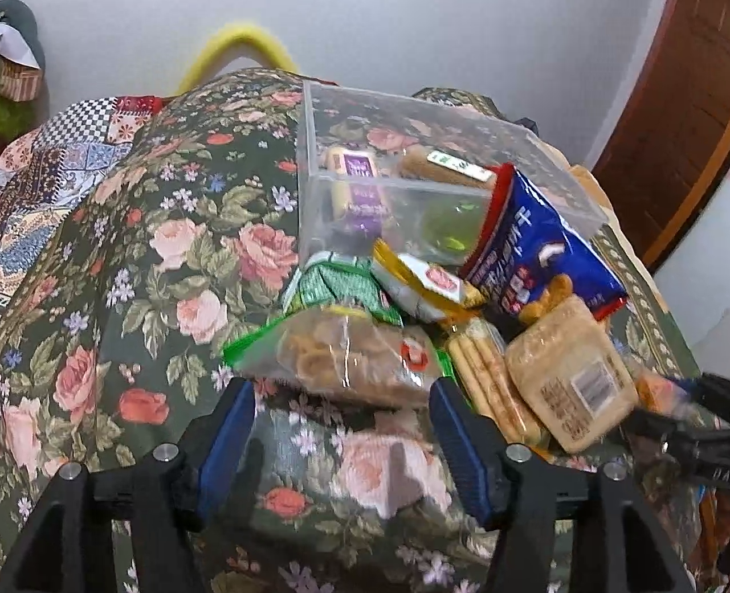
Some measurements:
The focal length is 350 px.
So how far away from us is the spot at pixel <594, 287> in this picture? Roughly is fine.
Approximately 17 cm.
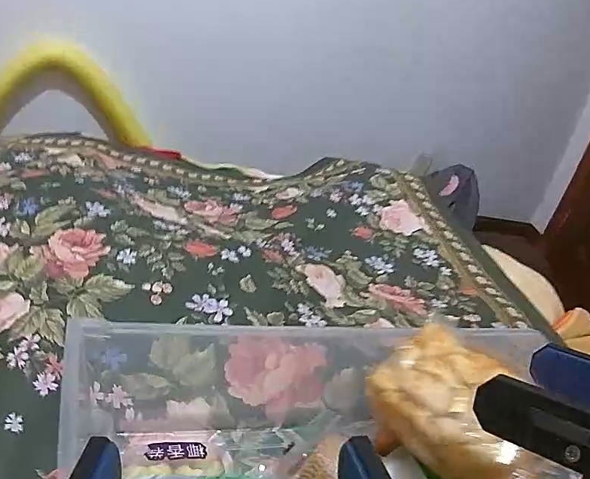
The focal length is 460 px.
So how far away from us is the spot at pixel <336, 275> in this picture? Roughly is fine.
Approximately 39 cm.
